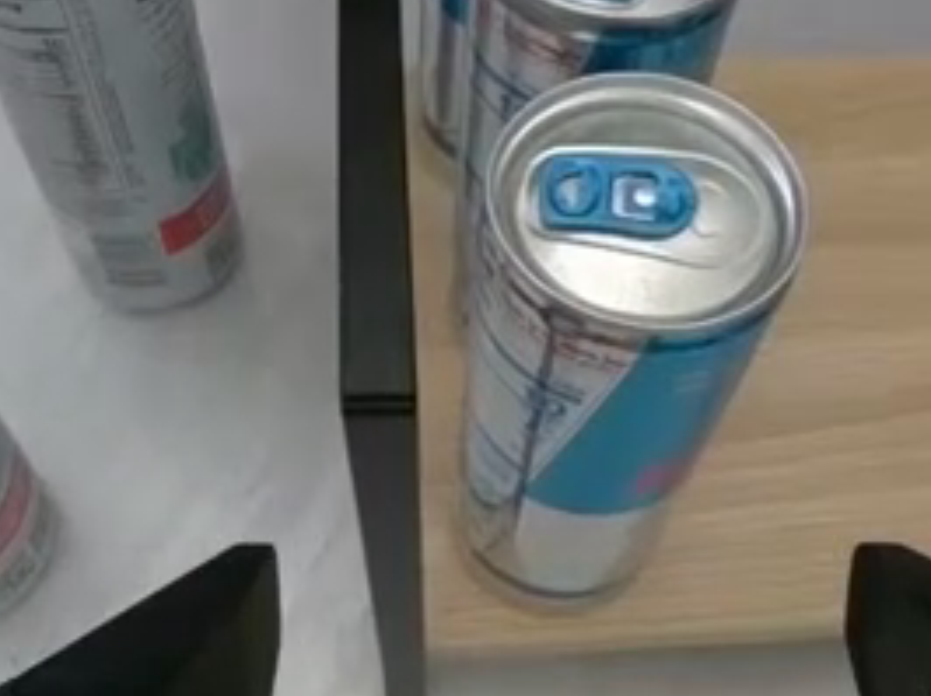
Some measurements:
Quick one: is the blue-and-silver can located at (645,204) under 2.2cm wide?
no

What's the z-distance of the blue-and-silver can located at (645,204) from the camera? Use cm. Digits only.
18.1

